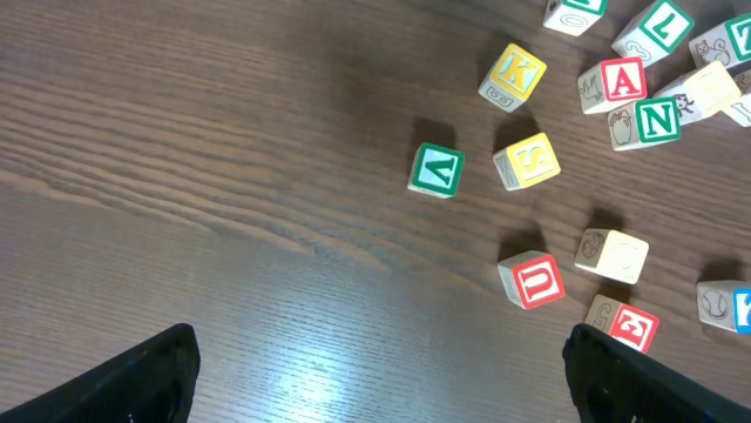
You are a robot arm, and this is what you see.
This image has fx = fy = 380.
1. For someone facing the lens head-on, which arm, right or left, would have to reach across their body to touch the yellow block at (x=518, y=72)?
Right
2. The yellow block at (x=518, y=72) should sit in the middle of the final image. Trimming is not allowed, only adding canvas: which side, left or right?
Right
3. Which is safer from a crop that removes the top part of the photo, the green-edged wooden cube at (x=439, y=160) or the yellow block at (x=518, y=72)?
The green-edged wooden cube
